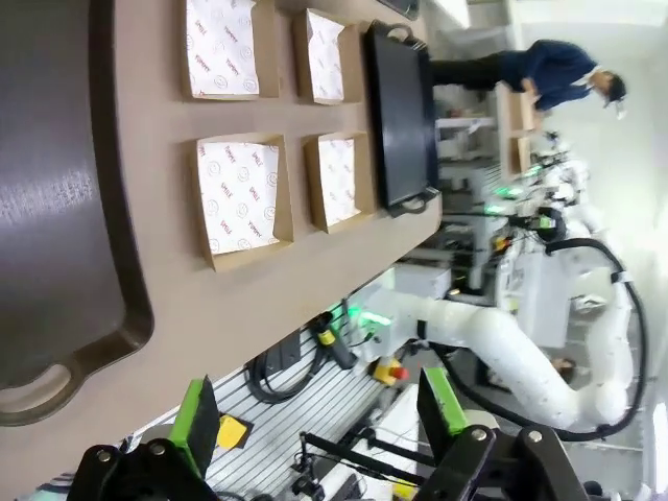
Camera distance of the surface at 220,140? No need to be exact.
16 in
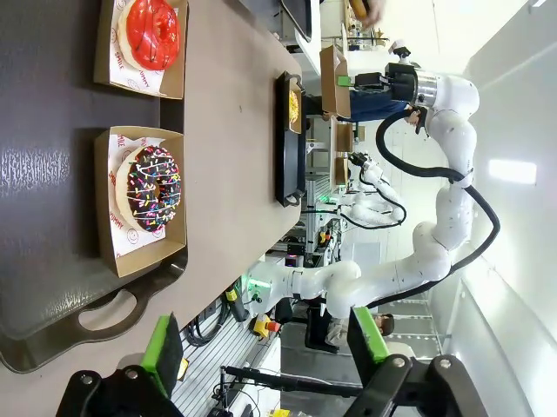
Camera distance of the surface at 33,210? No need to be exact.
8 in
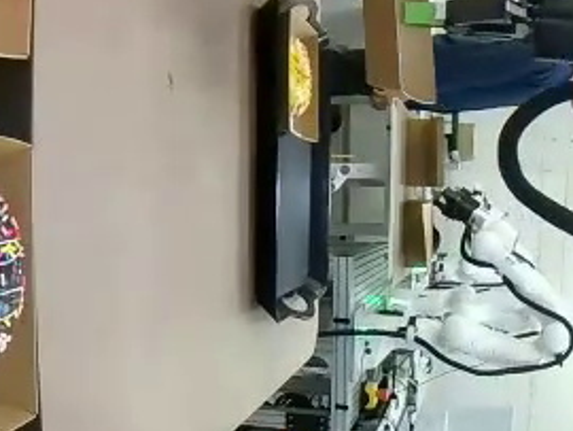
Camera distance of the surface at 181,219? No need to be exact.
26 in
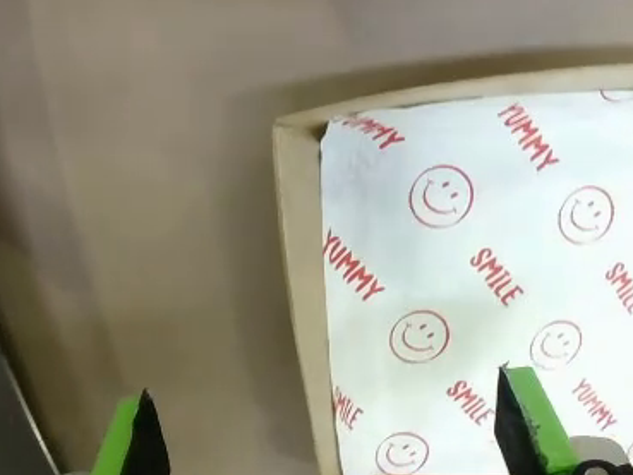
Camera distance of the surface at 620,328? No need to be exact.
7 in
